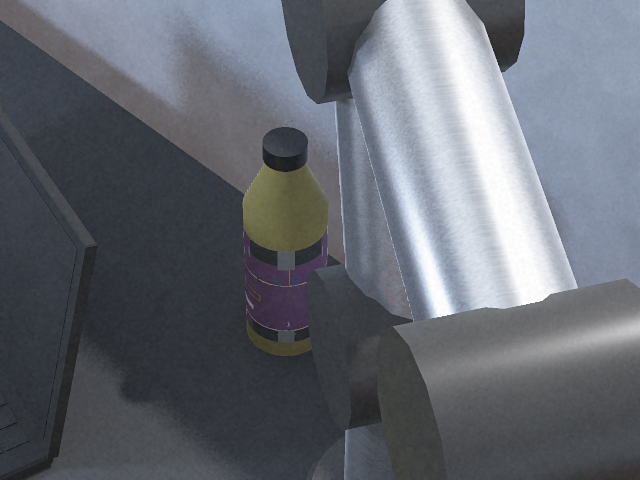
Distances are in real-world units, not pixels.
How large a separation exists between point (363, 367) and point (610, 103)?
281 mm

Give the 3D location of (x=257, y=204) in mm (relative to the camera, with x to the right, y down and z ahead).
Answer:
(-42, -24, 1007)

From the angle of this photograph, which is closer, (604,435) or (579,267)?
(604,435)

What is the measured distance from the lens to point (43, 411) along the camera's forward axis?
3.293 feet

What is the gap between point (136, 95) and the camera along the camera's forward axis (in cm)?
142.5

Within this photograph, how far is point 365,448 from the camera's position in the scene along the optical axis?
0.894 metres

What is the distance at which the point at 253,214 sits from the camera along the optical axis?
1011mm

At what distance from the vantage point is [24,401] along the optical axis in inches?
40.54

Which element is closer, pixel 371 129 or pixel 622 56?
pixel 371 129

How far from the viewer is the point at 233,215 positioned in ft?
3.931

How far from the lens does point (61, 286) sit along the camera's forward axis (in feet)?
3.099

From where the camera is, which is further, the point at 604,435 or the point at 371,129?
the point at 371,129

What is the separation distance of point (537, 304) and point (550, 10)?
411mm

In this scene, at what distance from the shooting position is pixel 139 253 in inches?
45.94

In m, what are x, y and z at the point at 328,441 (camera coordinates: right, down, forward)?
(0.006, 0.139, 1.040)

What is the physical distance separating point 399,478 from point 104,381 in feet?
1.573

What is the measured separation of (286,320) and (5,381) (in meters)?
0.201
